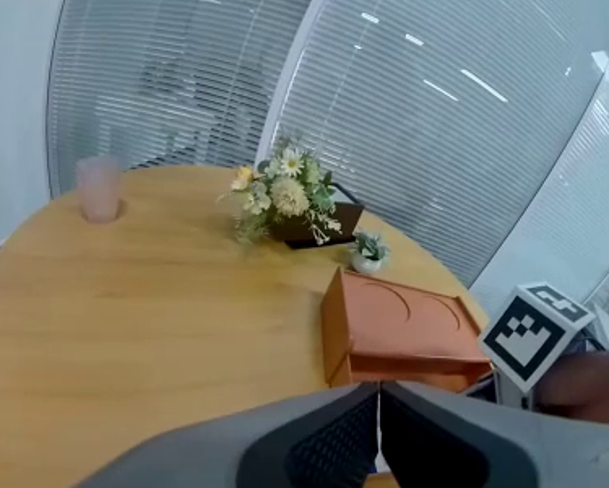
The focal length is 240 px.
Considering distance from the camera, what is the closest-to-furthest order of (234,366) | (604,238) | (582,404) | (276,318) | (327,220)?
(582,404) < (234,366) < (276,318) < (327,220) < (604,238)

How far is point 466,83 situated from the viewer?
0.650 metres

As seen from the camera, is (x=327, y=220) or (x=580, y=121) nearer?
(x=327, y=220)

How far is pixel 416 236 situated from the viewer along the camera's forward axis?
3.157 feet

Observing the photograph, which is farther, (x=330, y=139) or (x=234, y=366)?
(x=330, y=139)

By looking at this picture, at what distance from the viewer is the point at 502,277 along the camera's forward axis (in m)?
0.999

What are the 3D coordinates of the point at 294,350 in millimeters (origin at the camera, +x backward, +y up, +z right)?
(-316, -140, -18)

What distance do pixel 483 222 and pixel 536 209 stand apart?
295mm

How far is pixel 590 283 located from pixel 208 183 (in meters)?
2.225

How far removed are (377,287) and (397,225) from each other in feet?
2.163

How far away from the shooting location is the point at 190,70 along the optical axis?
777 millimetres

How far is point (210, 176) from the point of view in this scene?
0.706 m

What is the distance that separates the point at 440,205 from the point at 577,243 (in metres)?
0.959

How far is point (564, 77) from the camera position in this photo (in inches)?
20.26

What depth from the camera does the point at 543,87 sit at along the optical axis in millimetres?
565

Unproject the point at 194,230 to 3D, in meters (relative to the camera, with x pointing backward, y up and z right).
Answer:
(-0.478, 0.027, -0.210)

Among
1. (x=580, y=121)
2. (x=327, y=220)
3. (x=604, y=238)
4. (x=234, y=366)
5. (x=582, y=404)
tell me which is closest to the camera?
(x=582, y=404)

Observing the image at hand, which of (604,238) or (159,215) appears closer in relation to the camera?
(159,215)

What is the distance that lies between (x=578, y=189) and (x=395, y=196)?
3.172 ft

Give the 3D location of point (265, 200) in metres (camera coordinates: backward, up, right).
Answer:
(-0.411, 0.069, -0.064)

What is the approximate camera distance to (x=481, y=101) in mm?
664

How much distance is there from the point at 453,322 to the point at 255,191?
391mm

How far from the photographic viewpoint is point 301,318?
36.6 centimetres
